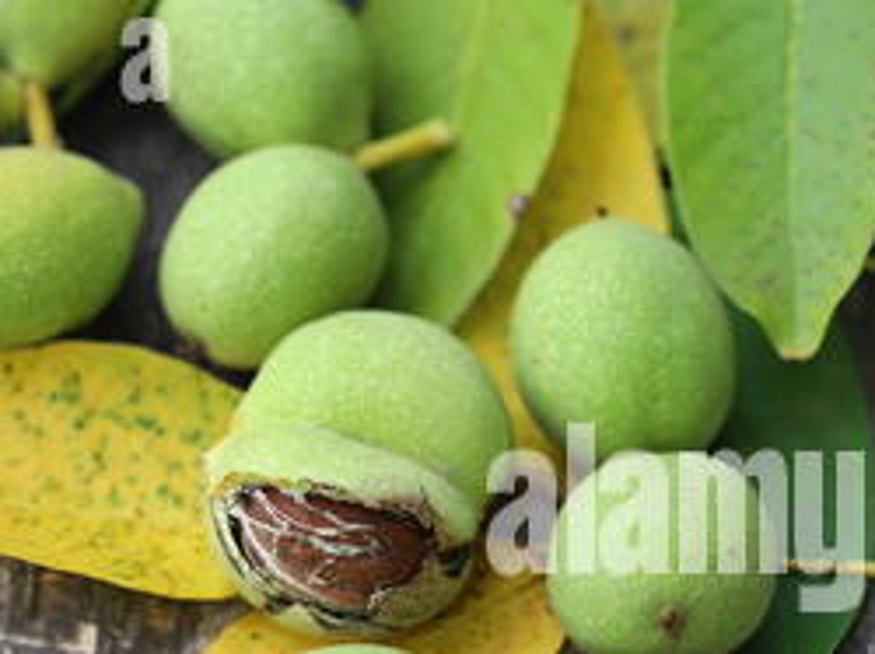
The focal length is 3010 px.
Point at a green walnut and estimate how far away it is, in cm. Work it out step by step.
Pixel: (358, 473)
Edge pixels: (295, 627), (421, 320)
Size in pixels = sqrt((421 - 295)**2 + (627 - 320)**2) = 332 px
Physical size ~ 5.3 cm
Depth = focal length * physical size / size in pixels = 3010 * 5.3 / 332 = 48.1 cm
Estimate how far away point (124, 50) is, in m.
0.549
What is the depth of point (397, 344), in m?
0.489
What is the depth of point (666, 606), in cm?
47.4
